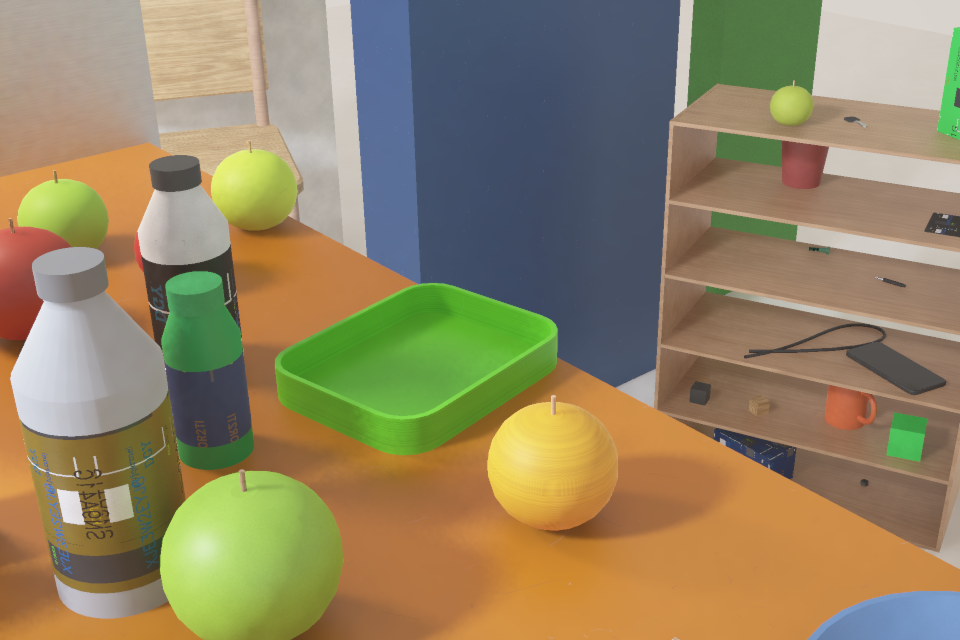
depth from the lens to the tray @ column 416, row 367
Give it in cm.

about 77.1cm

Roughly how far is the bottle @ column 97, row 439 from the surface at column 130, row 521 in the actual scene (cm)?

about 4.7cm

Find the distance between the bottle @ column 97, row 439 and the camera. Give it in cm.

about 52.1cm

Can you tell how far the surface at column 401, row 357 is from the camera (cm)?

about 78.3cm

